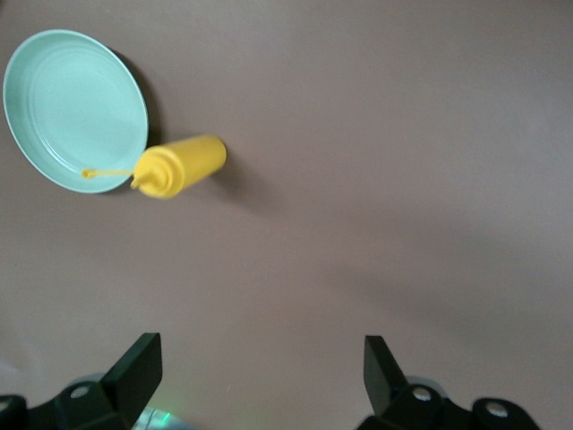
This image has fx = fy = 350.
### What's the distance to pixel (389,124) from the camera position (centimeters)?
It's roughly 40.9cm from the lens.

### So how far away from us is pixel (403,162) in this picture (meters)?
Pixel (403,162) sits about 0.420m away.

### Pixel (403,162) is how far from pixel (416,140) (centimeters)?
approx 3.0cm

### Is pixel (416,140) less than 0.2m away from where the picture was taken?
no

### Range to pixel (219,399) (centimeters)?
Around 58.6cm.

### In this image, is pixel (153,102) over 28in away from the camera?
no

